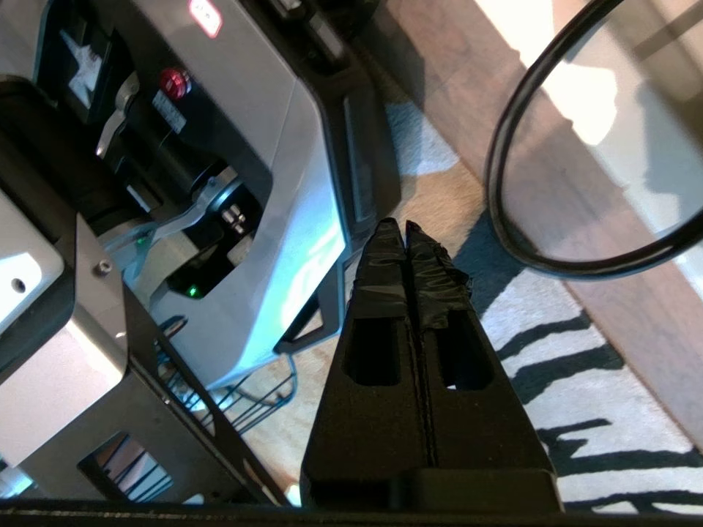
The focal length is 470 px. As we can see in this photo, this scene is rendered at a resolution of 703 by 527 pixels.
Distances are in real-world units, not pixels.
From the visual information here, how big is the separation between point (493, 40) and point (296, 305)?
1.202ft

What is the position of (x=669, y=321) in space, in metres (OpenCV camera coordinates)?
(0.381, 0.070, 0.561)

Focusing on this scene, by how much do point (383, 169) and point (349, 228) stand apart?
89 millimetres

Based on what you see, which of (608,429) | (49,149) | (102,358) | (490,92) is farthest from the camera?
(608,429)

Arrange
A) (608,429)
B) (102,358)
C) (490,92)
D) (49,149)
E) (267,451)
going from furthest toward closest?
(267,451) > (608,429) > (490,92) > (49,149) > (102,358)

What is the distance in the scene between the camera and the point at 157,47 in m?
0.427

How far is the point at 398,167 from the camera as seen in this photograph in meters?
0.605

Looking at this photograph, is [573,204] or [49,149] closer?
[49,149]

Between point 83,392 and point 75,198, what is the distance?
0.163m

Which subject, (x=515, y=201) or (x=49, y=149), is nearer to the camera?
(x=49, y=149)

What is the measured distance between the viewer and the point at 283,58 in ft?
1.188

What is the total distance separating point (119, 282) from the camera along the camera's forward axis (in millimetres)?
348

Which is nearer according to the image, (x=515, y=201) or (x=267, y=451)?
(x=515, y=201)

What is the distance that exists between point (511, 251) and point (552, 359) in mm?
187

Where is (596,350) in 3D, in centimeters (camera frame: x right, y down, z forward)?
(32.7, 11.7, 62.9)

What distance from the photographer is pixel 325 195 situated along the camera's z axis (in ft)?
1.359

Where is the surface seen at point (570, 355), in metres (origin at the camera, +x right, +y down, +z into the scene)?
(0.303, 0.129, 0.654)

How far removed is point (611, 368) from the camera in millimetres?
630

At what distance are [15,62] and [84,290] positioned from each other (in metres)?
0.383

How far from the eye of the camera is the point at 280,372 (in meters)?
1.093

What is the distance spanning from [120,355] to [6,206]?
12.2cm

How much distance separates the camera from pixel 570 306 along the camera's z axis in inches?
24.26

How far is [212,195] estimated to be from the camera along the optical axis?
56.7 cm
